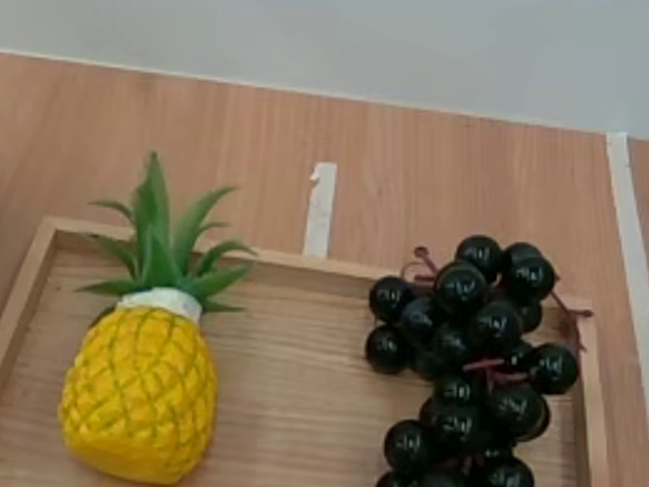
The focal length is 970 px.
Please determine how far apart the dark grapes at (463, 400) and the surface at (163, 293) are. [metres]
0.125
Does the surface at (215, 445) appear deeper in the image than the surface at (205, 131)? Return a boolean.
False
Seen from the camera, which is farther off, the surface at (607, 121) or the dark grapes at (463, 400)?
surface at (607, 121)
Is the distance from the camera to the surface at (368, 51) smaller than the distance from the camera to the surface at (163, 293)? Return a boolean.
False
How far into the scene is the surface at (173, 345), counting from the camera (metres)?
0.362
